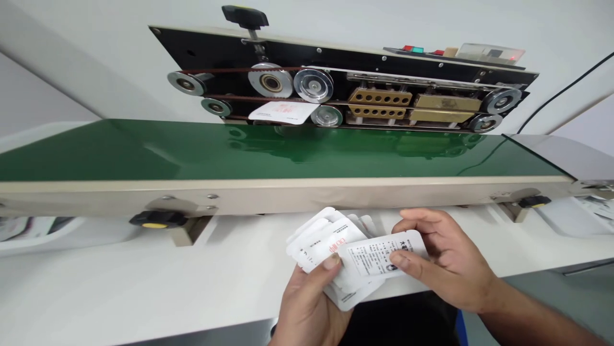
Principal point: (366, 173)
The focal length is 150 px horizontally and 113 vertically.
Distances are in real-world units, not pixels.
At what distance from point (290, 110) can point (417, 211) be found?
21.6 centimetres

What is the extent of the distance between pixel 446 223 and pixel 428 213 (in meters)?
0.02

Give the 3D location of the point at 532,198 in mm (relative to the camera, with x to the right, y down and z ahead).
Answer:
(265, 52, 243)

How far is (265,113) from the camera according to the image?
0.18 meters

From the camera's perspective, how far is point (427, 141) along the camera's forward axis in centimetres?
32.4

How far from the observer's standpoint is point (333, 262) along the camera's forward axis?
0.16 meters

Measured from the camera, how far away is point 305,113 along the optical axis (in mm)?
190

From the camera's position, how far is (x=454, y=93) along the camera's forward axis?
0.850 ft

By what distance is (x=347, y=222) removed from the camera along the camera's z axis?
17.7cm

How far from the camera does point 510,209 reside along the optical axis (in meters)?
0.31

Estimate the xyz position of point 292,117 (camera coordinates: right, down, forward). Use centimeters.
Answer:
(-8.6, -8.6, 17.9)

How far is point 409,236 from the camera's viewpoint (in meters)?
0.16

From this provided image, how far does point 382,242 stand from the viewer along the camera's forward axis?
0.16m

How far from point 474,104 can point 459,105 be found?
2.8 cm

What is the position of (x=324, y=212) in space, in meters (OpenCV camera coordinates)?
(-0.053, 0.066, 0.193)
